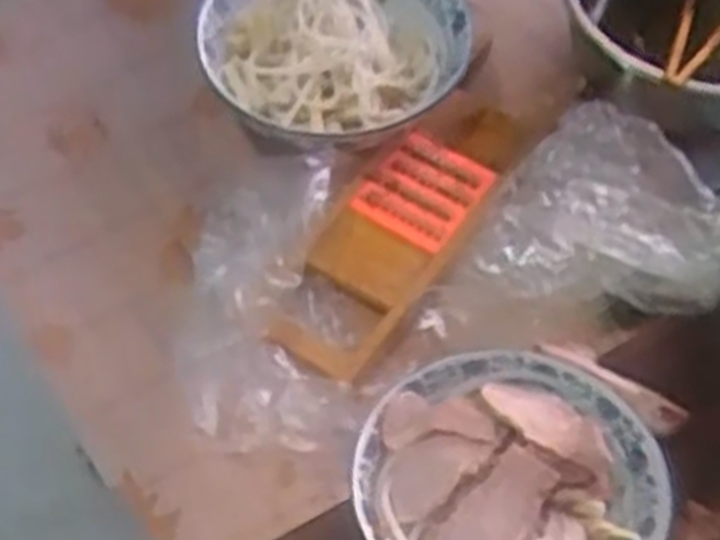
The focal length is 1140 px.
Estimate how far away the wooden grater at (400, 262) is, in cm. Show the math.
Edges: (490, 107), (301, 367)
Physical size ~ 24.9 cm
Size in the image = sqrt((490 - 301)**2 + (367 - 107)**2) = 321 px
Depth = focal length * physical size / size in the image = 1140 * 24.9 / 321 = 88.4 cm
